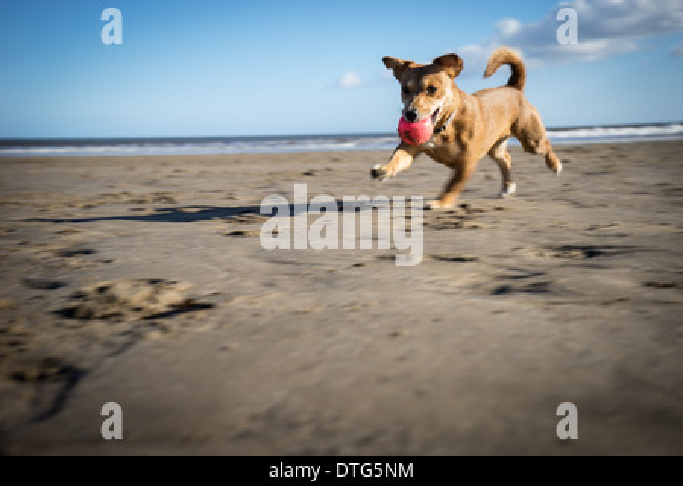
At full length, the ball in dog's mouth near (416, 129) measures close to 6.3 cm.
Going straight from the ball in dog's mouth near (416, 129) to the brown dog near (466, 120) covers 12.6 cm.
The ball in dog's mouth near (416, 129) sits 102.7 cm from the camera.
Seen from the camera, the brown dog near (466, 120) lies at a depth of 109.5 cm.
